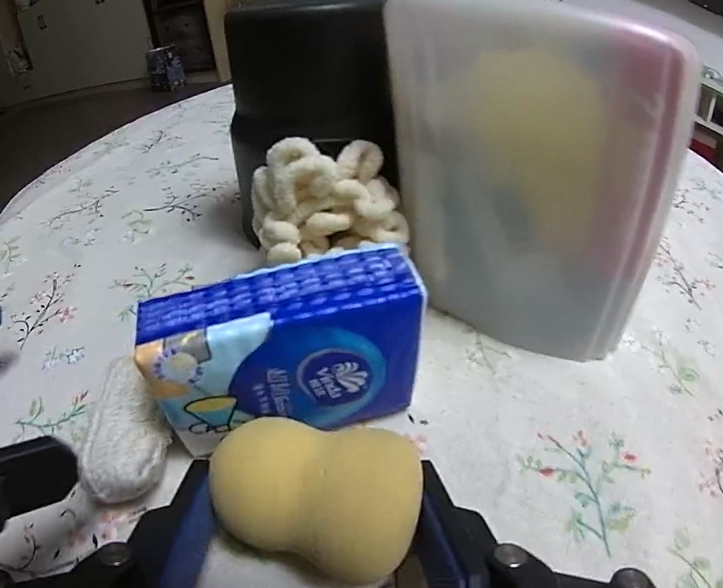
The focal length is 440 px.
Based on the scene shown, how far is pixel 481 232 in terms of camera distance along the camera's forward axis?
0.482 ft

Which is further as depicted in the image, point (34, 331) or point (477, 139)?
point (34, 331)

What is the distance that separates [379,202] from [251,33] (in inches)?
3.37

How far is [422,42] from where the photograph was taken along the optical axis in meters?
0.119

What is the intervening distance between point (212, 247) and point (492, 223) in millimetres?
139

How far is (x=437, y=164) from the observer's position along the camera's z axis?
0.464ft

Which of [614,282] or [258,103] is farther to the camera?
[258,103]

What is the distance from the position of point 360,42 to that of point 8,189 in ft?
7.282

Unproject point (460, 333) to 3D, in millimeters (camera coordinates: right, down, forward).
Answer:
(39, 15, 168)

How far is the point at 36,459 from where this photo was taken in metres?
0.073

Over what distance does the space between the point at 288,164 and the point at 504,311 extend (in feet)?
0.304

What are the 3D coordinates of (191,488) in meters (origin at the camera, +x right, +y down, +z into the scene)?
(-0.042, 0.047, 0.095)

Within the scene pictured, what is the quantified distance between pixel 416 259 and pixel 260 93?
9.1 centimetres

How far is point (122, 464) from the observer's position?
0.101 metres

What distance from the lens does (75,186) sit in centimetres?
29.1

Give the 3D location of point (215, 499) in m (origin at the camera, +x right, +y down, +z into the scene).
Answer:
(-0.036, 0.050, 0.096)

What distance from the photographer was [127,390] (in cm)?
12.4

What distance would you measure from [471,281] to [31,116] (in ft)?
13.103

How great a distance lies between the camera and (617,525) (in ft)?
0.356

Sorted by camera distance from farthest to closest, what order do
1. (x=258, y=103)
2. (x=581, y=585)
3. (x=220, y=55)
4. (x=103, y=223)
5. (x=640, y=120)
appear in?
(x=220, y=55) → (x=103, y=223) → (x=258, y=103) → (x=640, y=120) → (x=581, y=585)

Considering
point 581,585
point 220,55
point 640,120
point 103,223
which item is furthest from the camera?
point 220,55

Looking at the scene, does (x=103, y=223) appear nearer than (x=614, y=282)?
No

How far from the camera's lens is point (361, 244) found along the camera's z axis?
14.9 centimetres
